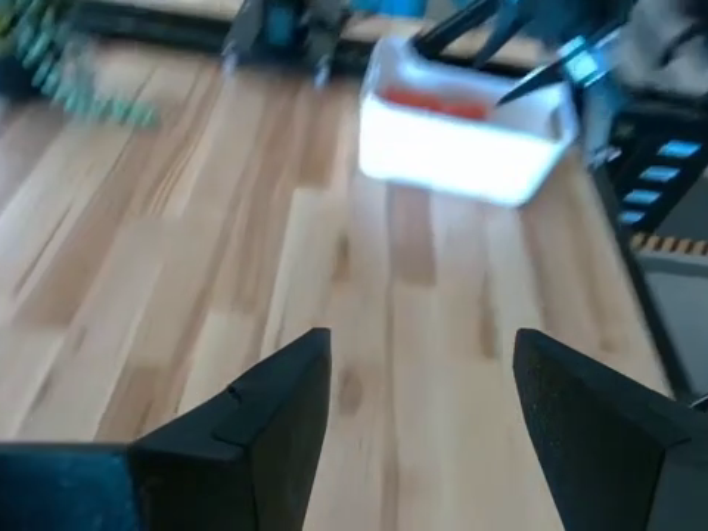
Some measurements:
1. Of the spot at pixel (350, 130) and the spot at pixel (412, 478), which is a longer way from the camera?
The spot at pixel (350, 130).
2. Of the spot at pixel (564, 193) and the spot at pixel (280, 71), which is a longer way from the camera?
The spot at pixel (280, 71).
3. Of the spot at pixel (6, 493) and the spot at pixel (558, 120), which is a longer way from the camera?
The spot at pixel (558, 120).
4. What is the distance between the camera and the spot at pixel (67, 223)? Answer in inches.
15.8 inches.
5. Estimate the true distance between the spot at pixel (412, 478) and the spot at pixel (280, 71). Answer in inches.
19.0 inches.
